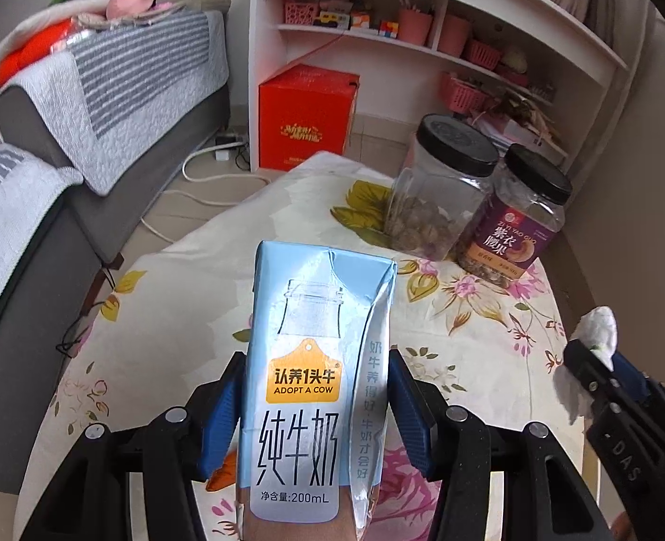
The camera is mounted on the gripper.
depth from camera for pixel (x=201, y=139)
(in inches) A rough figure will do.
About 34 in.
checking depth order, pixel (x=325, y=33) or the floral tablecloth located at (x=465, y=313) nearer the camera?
The floral tablecloth located at (x=465, y=313).
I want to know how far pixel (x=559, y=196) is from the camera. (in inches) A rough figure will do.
About 10 in.
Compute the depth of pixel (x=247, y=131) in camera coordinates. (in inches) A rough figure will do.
About 39 in.
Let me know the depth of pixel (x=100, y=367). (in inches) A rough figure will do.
About 9 in.
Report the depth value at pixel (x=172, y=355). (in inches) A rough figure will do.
About 10 in.
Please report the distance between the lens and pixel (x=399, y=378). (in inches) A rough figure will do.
About 4 in.
